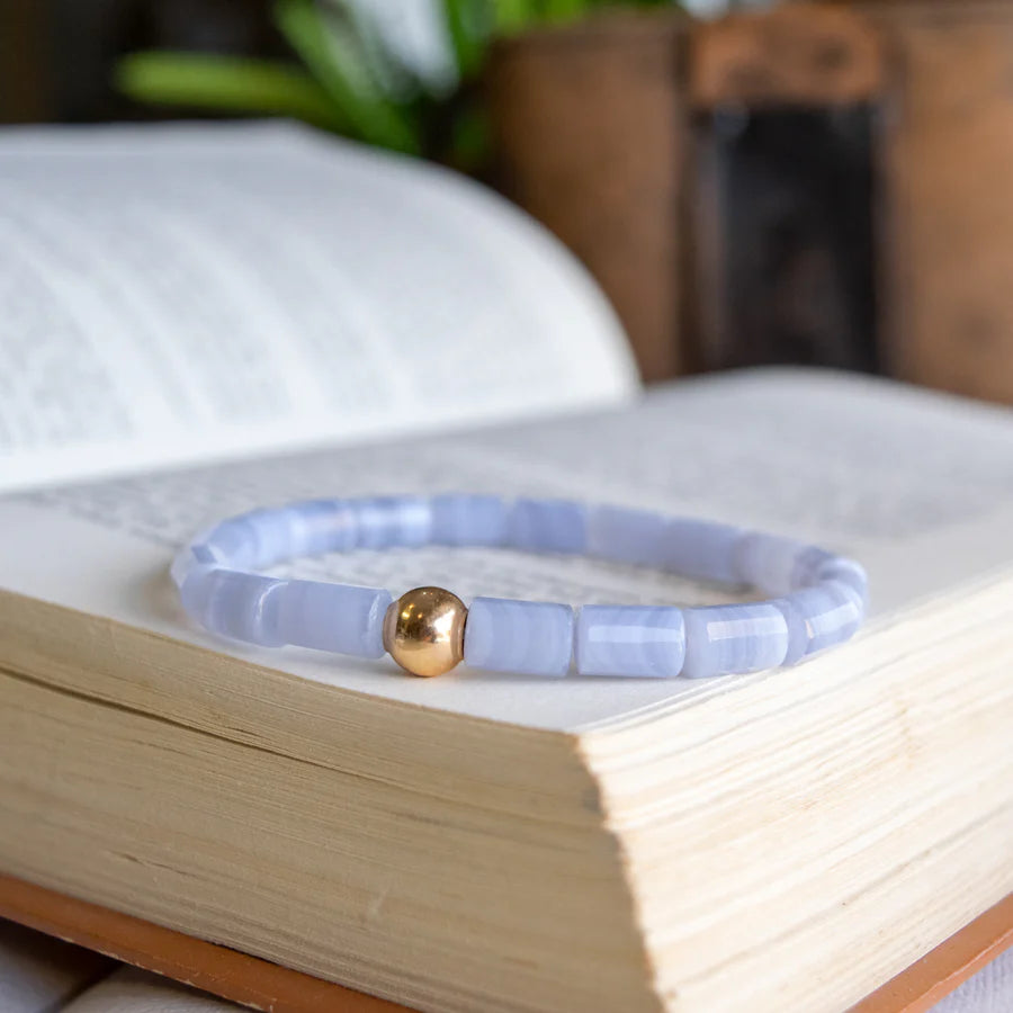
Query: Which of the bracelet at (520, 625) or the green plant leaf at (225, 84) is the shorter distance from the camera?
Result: bracelet
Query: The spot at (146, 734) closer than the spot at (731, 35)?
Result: Yes.
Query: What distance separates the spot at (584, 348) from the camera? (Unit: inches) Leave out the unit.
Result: 14.0
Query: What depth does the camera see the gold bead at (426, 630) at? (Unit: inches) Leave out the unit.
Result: 7.1
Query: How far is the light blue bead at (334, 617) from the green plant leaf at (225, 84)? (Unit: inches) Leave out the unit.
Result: 12.6
